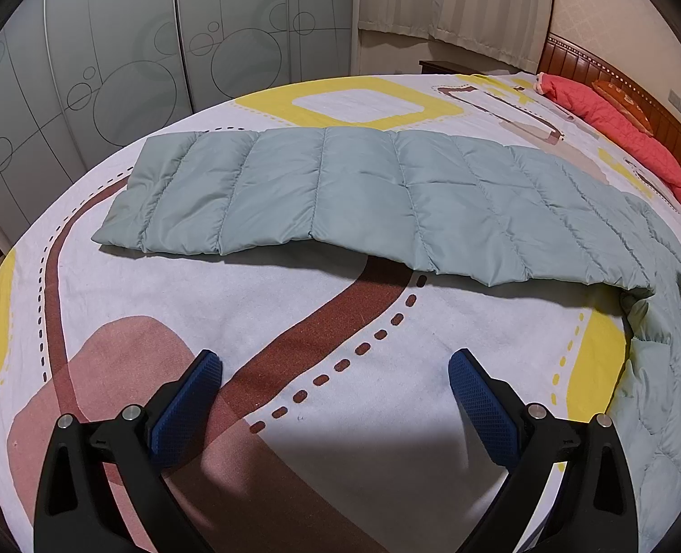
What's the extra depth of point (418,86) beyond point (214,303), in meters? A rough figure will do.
0.26 m
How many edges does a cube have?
A cube has 12 edges.
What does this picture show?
A two-fingered gripper is held over a bed with a patterned sheet, where a quilted grey-blue jacket is lying with its sleeve stretched out.
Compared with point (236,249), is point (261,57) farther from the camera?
yes
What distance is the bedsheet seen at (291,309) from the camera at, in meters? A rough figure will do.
0.12 m
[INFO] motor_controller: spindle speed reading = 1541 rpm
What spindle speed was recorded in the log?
The recorded spindle speed was 1541 rpm.
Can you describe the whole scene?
The view is of a bedroom, looking across a bed covered in a white sheet with yellow, brown and pinkish shapes. A padded grey-blue garment lies across the bed, and two black gripper fingers with blue pads reach in from the bottom. In the background are grey panels decorated with circles, a light curtain, a wooden headboard and some red and orange bedding.
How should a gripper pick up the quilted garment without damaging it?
Pinch a fold of the fabric gently and lift it slowly so it doesn't snag or tear.
